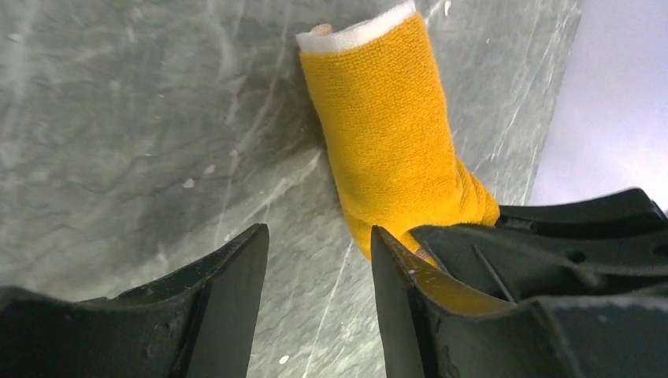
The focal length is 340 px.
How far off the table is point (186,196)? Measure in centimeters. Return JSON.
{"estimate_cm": 0.0}
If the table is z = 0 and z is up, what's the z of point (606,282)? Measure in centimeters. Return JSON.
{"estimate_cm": 13.6}
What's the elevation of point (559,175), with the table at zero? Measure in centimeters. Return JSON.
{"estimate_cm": 2.0}
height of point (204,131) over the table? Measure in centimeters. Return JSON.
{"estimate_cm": 0.0}
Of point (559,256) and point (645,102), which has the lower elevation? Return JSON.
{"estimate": "point (645,102)"}
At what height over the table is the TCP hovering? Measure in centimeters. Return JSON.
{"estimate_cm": 4.2}
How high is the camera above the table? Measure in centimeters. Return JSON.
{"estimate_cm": 14.0}
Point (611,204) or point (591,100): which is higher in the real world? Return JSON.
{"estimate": "point (611,204)"}
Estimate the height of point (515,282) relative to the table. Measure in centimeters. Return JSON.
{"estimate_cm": 10.1}
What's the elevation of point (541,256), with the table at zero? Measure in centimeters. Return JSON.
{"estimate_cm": 10.9}
